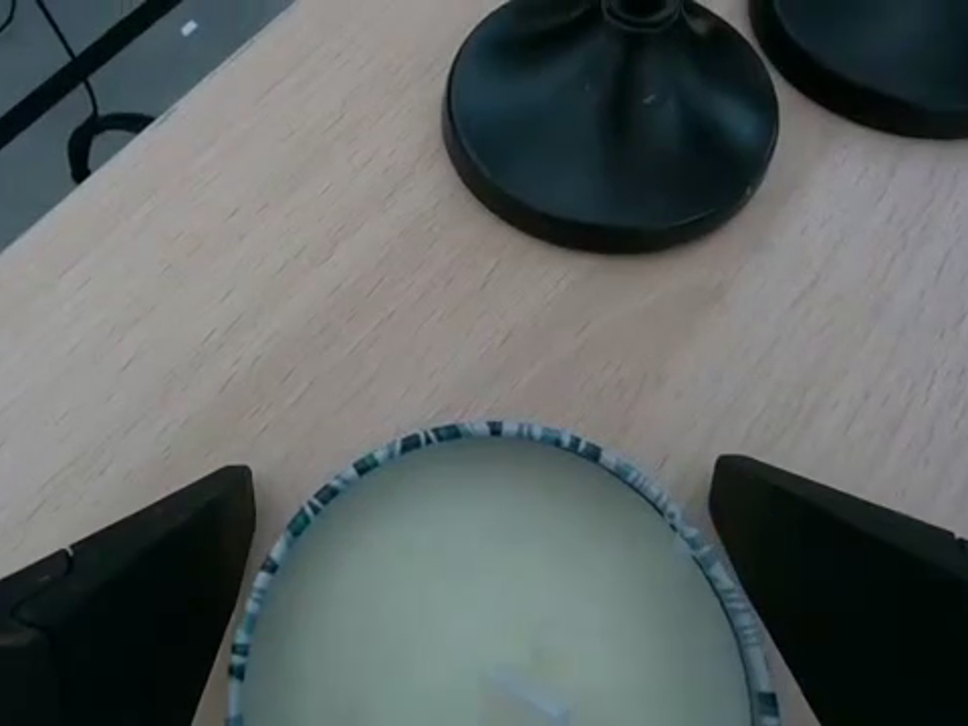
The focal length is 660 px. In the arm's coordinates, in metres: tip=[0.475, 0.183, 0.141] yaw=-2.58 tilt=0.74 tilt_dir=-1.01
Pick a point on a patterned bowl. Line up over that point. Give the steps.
Patterned bowl: at (499, 585)
Going straight down, the gripper lands at: (479, 483)
Gap right in the picture ≈ 0.000 m
Gap up in the picture ≈ -0.017 m
Picture right, in the arm's axes = (cos(yaw), sin(yaw)) = (cos(-2.58), sin(-2.58)) = (-0.846, -0.533)
Picture up, in the arm's axes = (-sin(yaw), cos(yaw)) = (0.533, -0.846)
Move = gap right × picture right + gap up × picture up = 0.000 × (-0.846, -0.533) + (-0.017) × (0.533, -0.846) = (-0.009, 0.014) m
New position = tip + move = (0.475, 0.183) + (-0.009, 0.014) = (0.466, 0.197) m
Length of the move = √((-0.009)² + 0.014²) = 0.017 m
Lined up already (within 0.02 m)? 0.017 < 0.02, so yes
